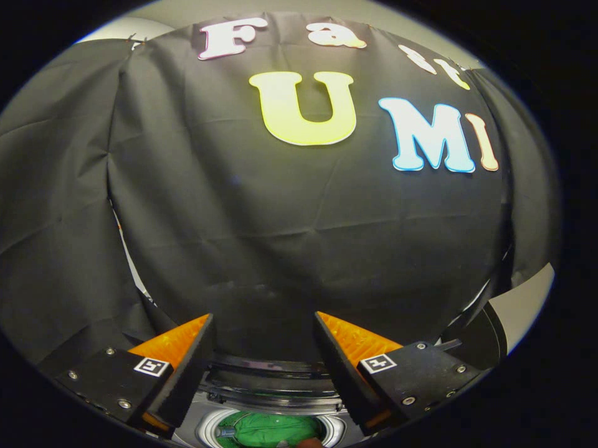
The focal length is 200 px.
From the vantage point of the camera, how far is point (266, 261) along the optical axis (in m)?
0.60

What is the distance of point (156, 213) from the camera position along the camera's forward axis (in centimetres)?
48.1

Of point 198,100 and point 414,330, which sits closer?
point 198,100

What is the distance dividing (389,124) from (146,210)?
0.81 m

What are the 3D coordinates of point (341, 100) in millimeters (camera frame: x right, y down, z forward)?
(152, -449, 528)

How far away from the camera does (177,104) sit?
1.413 feet

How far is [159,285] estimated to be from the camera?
1.711 ft

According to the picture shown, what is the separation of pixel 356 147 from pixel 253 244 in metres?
0.46

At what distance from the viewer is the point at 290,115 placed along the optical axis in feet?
1.73

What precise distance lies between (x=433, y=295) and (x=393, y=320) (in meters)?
0.21

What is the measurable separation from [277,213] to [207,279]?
1.043 ft

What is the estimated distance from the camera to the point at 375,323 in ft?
2.31

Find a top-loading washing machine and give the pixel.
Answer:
(271, 398)

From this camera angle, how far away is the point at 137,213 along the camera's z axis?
456mm

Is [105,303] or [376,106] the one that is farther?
[376,106]

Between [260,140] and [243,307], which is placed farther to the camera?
[243,307]

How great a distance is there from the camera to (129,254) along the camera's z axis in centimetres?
46.9

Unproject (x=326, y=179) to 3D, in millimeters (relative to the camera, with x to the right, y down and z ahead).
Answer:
(81, -148, 578)
